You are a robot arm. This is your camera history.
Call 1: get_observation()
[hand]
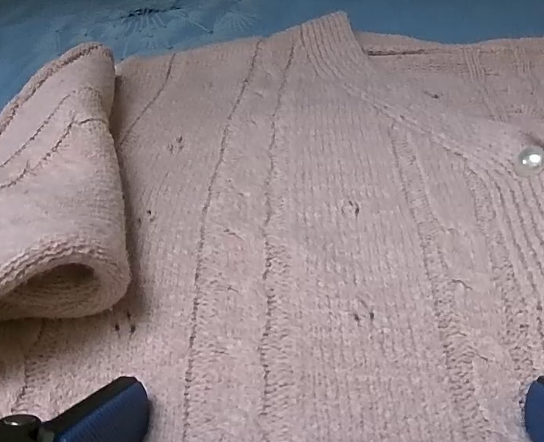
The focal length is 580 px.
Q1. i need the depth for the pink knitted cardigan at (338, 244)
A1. around 18.3 centimetres

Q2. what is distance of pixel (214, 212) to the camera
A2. around 20.5 centimetres

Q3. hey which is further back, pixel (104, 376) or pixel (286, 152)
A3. pixel (286, 152)

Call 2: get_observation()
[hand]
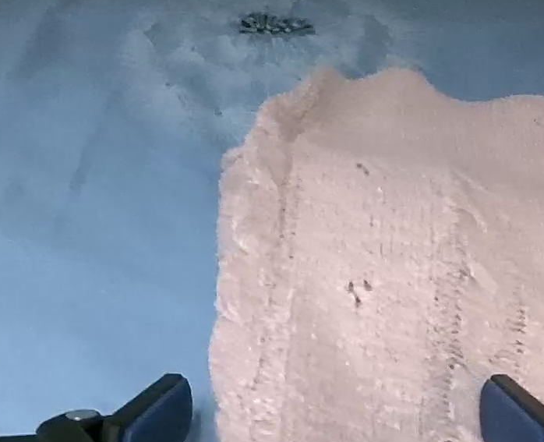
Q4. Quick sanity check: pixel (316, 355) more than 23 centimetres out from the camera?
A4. no

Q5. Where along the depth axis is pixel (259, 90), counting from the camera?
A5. around 29.6 centimetres

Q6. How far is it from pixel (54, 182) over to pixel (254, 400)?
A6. around 16.3 centimetres

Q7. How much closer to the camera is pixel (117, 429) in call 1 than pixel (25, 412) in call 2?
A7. 5.9 centimetres

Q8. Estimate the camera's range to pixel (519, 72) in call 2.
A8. around 31.2 centimetres

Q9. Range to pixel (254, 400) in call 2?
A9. around 14.0 centimetres

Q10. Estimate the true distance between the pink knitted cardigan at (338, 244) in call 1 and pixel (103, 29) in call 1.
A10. around 31.2 centimetres

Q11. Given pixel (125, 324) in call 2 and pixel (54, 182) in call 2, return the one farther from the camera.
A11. pixel (54, 182) in call 2

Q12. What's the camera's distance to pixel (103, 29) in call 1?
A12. around 40.9 centimetres

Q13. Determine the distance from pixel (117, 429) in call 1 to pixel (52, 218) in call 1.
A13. around 6.9 centimetres

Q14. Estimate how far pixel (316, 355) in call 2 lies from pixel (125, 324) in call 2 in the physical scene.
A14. around 8.6 centimetres

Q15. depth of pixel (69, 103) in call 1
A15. around 23.2 centimetres

